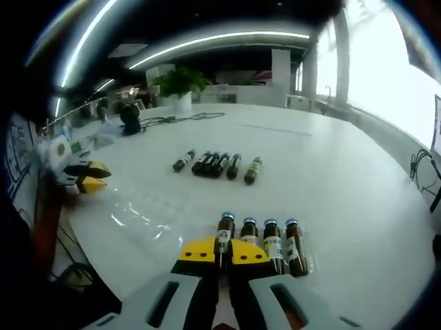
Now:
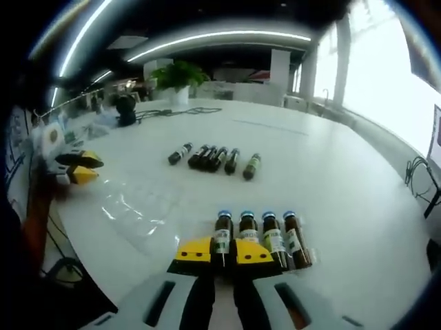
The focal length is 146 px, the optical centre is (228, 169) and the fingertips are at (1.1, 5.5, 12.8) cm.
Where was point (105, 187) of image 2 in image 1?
[113, 195]
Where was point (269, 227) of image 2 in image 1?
[269, 234]
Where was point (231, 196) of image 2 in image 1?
[232, 201]
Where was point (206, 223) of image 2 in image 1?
[209, 226]
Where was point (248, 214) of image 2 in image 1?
[250, 221]
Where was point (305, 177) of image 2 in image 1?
[307, 179]
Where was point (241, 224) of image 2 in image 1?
[242, 229]
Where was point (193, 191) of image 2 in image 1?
[197, 197]
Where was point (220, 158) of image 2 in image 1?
[222, 164]
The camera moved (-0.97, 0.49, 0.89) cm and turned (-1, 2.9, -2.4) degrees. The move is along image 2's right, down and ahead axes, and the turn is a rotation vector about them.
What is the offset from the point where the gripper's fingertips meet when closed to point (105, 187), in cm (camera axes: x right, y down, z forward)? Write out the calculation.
Same point in image 1: (113, 195)
Lens distortion: too large to triangulate
Depth ~ 19.0 cm
Right of the camera ~ -22.1 cm
Down from the camera ~ 3.2 cm
From the fingertips = (right, down, depth) - fingertips = (-22.1, 3.2, 19.0) - (1.1, 5.5, 12.8) = (-23.2, -2.3, 6.2) cm
Between the fingers? no
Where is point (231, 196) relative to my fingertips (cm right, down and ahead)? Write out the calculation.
Same point in image 1: (232, 201)
Lens distortion: small
Corrected for the turn = (232, 201) rotated by (1, -2.9, 2.4) degrees = (223, 198)
Parallax in x = 223 - 231 = -8 px, too small to triangulate
Depth ~ 19.7 cm
Right of the camera ~ 0.4 cm
Down from the camera ~ 3.8 cm
From the fingertips = (right, down, depth) - fingertips = (0.4, 3.8, 19.7) - (1.1, 5.5, 12.8) = (-0.7, -1.7, 6.9) cm
Between the fingers? no
